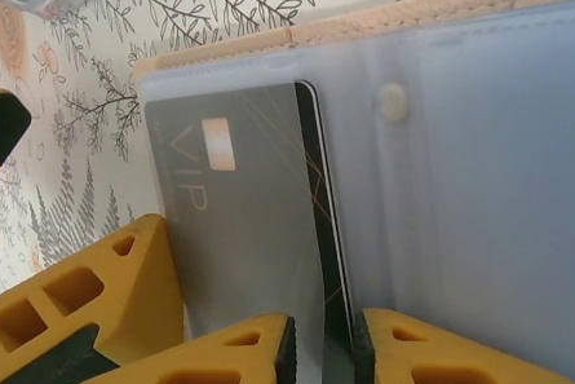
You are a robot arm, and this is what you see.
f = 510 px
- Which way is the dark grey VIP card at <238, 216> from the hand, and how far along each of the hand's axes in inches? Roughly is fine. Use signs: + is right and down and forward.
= (-1, 0, 1)
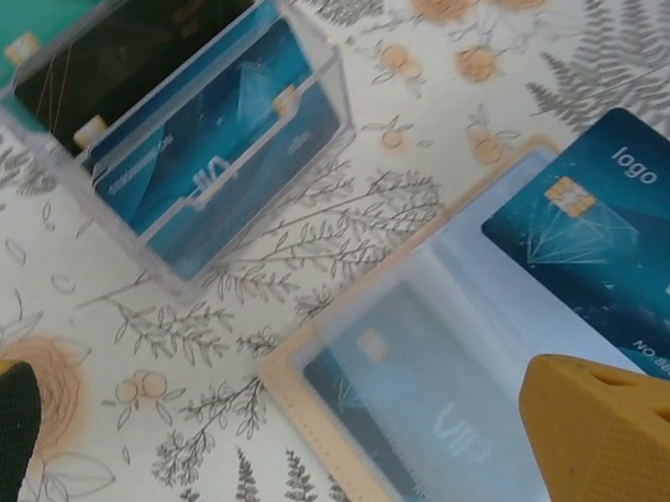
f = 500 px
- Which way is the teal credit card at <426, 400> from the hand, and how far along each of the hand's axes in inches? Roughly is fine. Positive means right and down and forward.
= (2, 3, 3)
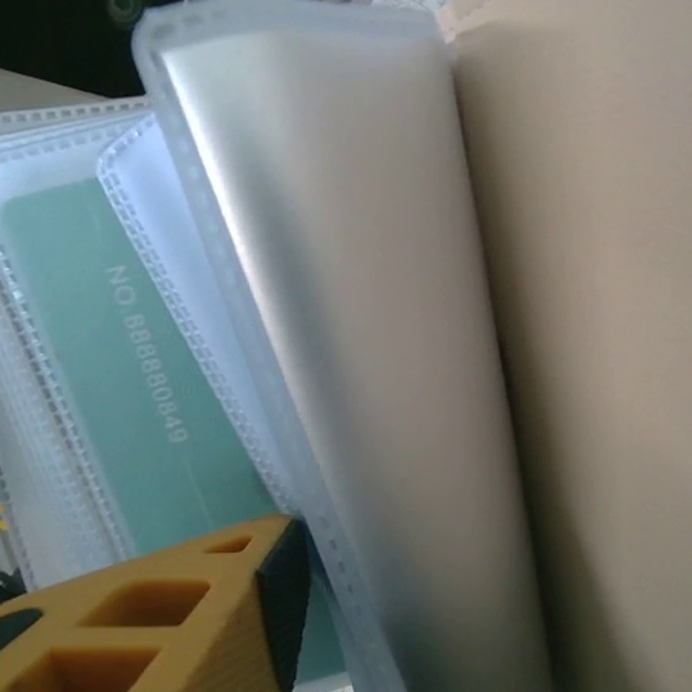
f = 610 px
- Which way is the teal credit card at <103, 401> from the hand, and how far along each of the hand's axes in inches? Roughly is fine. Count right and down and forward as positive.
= (-2, -1, 0)
